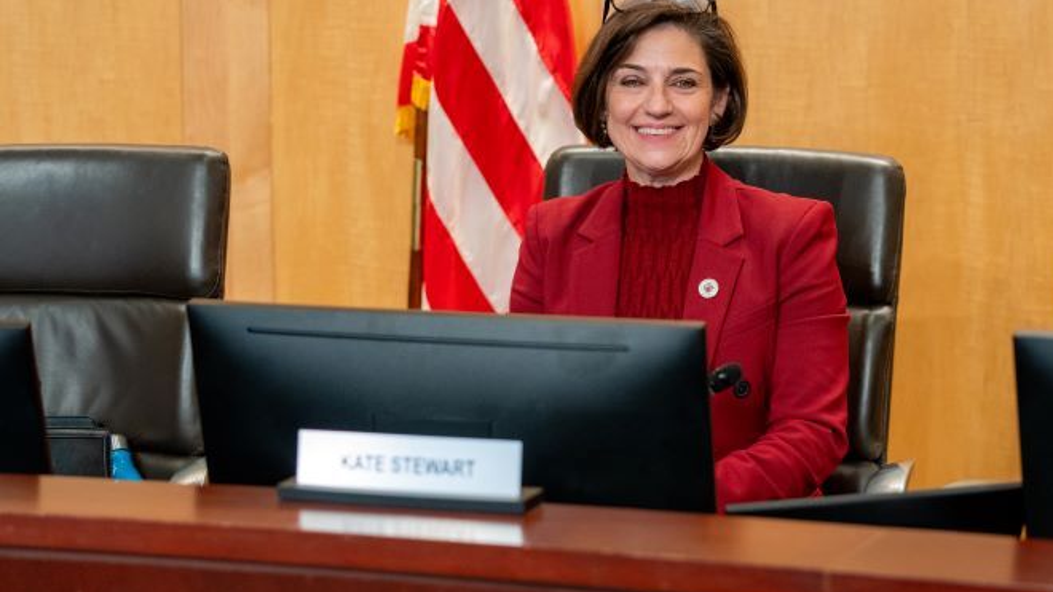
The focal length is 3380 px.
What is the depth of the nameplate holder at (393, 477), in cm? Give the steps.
Edge pixels: (280, 483), (538, 497)
Physical size ≈ 26.3 cm
Apparent size = √((538 − 280)² + (497 − 483)²) = 258 px
Depth = focal length × physical size ÷ apparent size = 3380 × 26.3 ÷ 258 = 344.6 cm
